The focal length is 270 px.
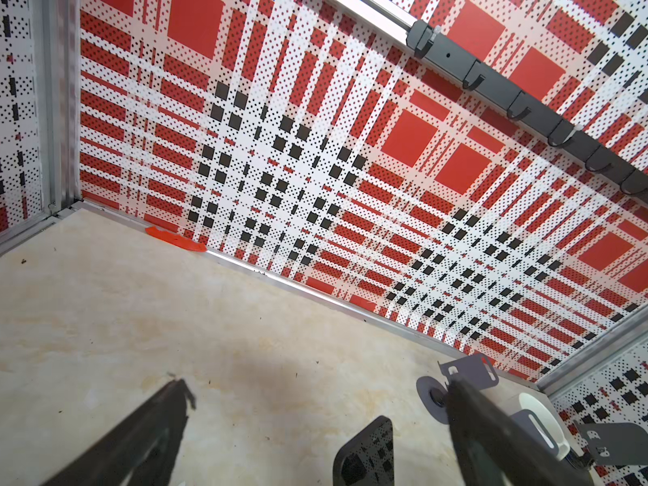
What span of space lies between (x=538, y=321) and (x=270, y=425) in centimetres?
67.4

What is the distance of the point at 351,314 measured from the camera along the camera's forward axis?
616 mm

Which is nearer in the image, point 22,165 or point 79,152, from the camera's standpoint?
point 22,165

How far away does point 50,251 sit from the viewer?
390 mm

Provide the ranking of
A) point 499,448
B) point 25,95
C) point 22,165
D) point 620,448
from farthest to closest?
point 620,448, point 22,165, point 25,95, point 499,448

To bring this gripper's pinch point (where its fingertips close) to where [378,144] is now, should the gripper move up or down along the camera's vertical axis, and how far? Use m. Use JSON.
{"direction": "up", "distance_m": 0.209}

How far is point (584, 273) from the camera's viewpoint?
607mm

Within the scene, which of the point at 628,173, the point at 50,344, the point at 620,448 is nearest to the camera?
the point at 50,344

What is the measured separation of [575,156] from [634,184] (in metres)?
0.11

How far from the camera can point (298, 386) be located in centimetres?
41.8

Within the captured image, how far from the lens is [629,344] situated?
652mm

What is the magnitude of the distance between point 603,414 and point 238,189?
0.95 metres

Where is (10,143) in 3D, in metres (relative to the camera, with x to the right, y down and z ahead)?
(-0.459, -0.136, 0.386)

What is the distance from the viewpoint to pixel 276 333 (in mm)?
472

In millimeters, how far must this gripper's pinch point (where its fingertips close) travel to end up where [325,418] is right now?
359

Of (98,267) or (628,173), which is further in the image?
(628,173)

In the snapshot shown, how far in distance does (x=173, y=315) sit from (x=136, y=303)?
2.12 inches

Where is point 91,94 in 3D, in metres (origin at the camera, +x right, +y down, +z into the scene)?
(-0.375, -0.223, 0.428)

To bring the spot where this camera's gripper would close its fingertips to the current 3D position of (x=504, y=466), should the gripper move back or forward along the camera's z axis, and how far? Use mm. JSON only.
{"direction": "back", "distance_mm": 25}

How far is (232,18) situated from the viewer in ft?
1.25

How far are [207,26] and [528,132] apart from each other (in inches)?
20.60

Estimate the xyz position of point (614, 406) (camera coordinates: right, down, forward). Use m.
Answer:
(0.663, 0.350, 0.644)

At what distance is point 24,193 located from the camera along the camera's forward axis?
438 millimetres

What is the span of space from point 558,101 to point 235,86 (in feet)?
1.66

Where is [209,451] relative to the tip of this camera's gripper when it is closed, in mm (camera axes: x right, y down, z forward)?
(-127, 171, 213)

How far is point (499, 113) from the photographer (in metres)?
0.44

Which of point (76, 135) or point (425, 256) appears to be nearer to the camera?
point (76, 135)
